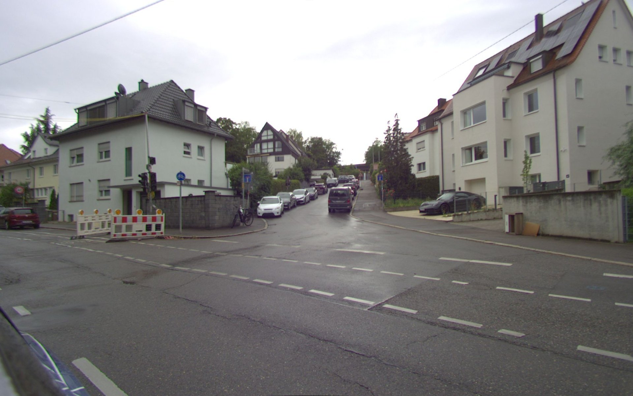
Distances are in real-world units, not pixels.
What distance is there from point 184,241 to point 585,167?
2407 cm

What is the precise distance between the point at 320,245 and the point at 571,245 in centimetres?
764

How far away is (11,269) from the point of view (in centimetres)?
810

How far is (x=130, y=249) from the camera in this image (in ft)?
38.3

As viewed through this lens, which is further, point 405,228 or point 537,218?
point 405,228

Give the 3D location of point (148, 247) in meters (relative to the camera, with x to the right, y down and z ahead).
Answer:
(-5.95, 1.80, 12.00)

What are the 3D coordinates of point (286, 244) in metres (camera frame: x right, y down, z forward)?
(-0.94, 1.71, 12.18)

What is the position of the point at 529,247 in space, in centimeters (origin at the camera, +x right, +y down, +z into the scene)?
(605, 136, 914)

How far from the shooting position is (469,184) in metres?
27.4

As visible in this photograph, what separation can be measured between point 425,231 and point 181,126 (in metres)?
20.2

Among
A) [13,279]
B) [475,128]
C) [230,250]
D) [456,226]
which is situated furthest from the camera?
[475,128]

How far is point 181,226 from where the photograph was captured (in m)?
18.2

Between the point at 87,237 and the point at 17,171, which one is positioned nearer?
the point at 87,237

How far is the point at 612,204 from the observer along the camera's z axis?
384 inches

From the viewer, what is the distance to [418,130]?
47.6 meters

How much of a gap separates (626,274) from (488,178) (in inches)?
808

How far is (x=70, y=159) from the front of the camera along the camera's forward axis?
29010 mm

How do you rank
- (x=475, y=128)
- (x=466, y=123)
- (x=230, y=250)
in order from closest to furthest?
(x=230, y=250)
(x=475, y=128)
(x=466, y=123)

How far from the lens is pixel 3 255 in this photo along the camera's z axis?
10.6 metres

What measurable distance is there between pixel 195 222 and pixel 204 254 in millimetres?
7430

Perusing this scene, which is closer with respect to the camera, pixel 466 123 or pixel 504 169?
pixel 504 169

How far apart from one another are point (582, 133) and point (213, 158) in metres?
27.6

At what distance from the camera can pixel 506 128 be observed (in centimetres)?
2453
